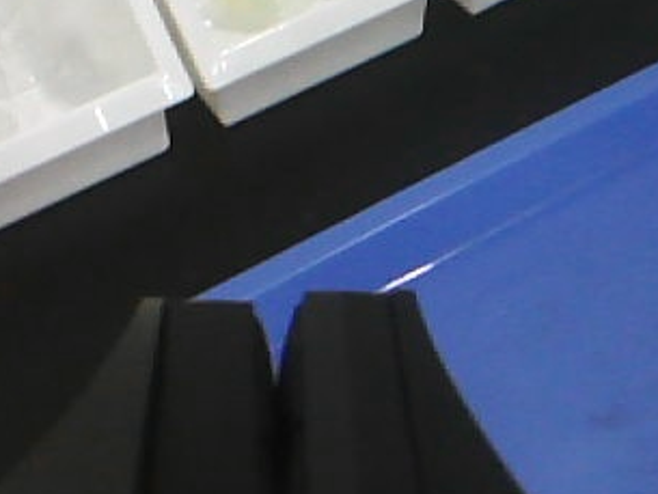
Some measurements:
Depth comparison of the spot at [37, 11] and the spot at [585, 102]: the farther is the spot at [37, 11].
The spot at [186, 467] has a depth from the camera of 3.5 inches.
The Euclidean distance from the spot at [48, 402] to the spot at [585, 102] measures 11.1 inches.
